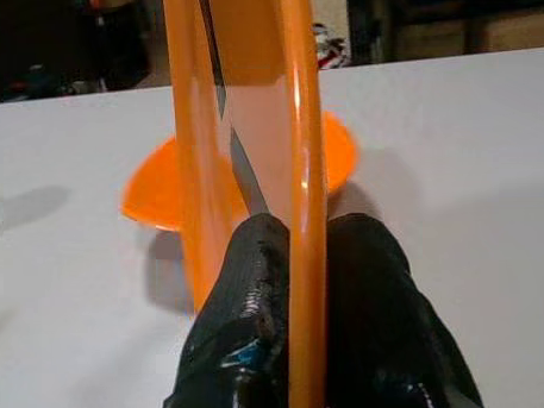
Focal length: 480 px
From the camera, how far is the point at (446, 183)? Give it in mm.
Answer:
406 mm
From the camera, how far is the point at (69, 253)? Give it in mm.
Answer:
412 mm
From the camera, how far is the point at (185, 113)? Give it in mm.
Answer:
212 mm
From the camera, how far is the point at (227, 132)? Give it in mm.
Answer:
159 mm
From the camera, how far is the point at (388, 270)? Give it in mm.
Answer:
69 mm
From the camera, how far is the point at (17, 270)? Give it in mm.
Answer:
404 mm
